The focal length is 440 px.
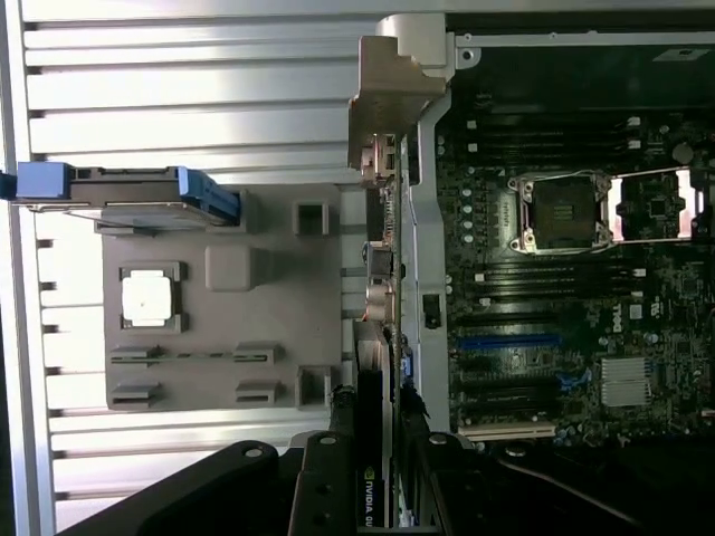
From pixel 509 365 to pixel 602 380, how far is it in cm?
8.8

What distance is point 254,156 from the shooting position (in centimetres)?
41.0

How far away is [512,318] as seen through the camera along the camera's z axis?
0.40 m

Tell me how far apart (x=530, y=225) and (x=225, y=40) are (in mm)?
330

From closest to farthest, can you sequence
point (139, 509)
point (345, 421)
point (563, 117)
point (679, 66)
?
1. point (139, 509)
2. point (345, 421)
3. point (679, 66)
4. point (563, 117)

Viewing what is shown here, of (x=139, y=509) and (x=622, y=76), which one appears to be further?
(x=622, y=76)

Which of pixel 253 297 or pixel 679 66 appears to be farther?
pixel 253 297

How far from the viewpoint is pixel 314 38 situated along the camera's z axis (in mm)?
408

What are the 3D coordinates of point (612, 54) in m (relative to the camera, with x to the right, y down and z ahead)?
(0.158, -0.135, 0.268)

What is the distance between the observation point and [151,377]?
0.40m

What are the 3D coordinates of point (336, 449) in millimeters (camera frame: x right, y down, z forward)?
(-5, 41, 101)

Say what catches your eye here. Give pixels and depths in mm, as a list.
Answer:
- motherboard (559,292): 402 mm
- gpu (374,474): 131 mm

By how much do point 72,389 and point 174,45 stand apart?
0.34 meters

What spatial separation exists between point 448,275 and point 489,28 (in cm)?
20.8

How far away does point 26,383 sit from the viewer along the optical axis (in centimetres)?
40.6

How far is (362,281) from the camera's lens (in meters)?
0.41

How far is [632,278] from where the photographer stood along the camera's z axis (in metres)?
0.40

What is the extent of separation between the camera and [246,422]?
0.41m
